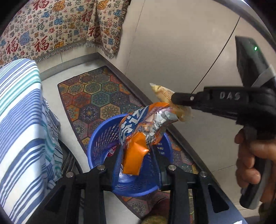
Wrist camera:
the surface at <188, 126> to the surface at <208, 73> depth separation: 19.0 cm
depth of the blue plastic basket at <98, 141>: 32.8 cm
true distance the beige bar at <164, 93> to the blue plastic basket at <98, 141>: 26.4 cm
